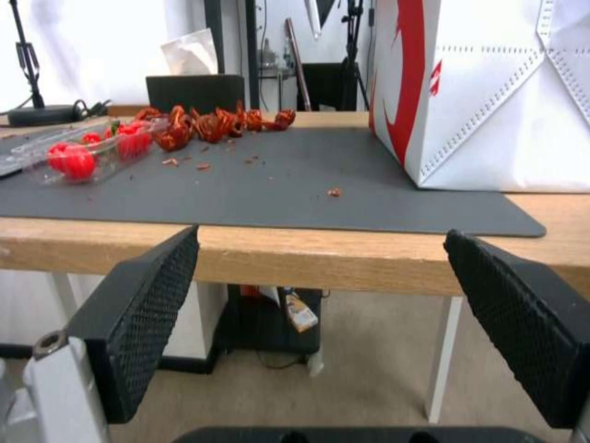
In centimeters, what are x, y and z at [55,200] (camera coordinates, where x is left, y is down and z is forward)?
(24.4, -1.6, 29.8)

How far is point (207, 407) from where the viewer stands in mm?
1065

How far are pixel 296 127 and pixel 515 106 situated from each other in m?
0.40

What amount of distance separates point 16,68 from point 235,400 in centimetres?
105.6

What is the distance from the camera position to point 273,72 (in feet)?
6.14

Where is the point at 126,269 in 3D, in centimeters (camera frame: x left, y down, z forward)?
(5.1, 1.1, 8.9)

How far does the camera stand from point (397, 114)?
355 millimetres

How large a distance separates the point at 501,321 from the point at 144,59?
93.3 cm

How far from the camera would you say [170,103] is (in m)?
0.75

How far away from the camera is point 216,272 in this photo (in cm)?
21.7

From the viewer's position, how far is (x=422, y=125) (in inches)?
11.15

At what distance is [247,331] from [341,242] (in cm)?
112.1

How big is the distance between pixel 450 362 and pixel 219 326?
948mm

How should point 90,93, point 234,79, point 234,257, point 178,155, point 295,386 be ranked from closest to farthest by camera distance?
point 234,257, point 178,155, point 234,79, point 90,93, point 295,386

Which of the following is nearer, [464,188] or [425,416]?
[464,188]

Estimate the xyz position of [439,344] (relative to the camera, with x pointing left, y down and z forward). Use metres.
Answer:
(-0.449, 0.290, 0.928)

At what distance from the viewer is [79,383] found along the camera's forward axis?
6.1 cm

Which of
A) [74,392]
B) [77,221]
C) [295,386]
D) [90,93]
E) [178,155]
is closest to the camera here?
[74,392]

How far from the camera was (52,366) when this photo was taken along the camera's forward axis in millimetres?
62

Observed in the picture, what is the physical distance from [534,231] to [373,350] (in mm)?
1110

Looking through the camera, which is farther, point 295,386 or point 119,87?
point 295,386

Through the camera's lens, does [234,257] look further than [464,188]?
No

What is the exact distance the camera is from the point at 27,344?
4.094ft
